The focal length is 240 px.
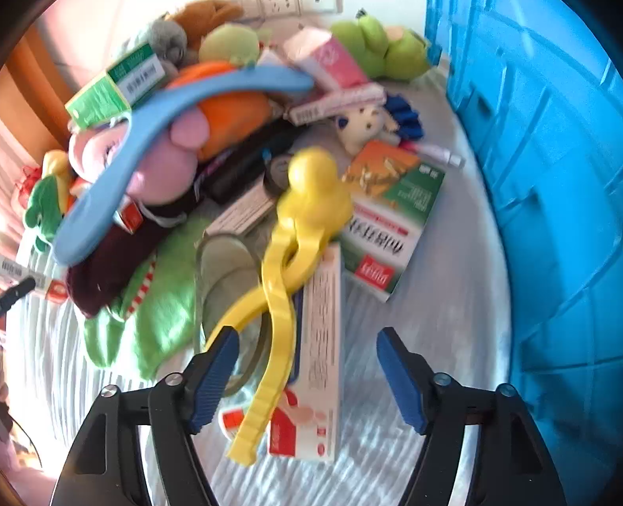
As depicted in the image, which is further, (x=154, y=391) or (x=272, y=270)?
(x=272, y=270)

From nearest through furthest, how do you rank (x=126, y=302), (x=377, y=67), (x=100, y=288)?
(x=100, y=288) → (x=126, y=302) → (x=377, y=67)

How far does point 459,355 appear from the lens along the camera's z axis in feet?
0.492

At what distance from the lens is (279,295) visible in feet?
0.423

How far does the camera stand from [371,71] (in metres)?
0.283

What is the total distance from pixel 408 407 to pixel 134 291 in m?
0.237

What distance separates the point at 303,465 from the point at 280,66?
0.353 m

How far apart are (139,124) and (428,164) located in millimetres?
259

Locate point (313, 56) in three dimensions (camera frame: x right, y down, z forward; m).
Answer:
(0.003, -0.192, 0.180)

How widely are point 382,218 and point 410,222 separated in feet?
0.076

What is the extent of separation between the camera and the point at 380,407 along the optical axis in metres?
0.144

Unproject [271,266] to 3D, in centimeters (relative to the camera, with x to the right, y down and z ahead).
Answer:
(-2.3, 0.8, 13.9)

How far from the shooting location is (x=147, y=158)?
0.479ft

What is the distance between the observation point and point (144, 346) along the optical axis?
0.166 meters

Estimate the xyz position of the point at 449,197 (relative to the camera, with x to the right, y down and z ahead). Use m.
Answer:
(0.134, -0.055, 0.207)

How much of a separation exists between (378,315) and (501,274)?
0.395 feet

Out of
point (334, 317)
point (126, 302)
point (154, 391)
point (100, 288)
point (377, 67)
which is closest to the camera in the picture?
point (154, 391)

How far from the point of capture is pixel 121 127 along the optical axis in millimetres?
144

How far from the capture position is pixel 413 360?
80 mm

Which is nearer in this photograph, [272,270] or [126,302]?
[272,270]

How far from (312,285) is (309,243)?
0.98 inches

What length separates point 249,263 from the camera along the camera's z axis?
0.617 ft
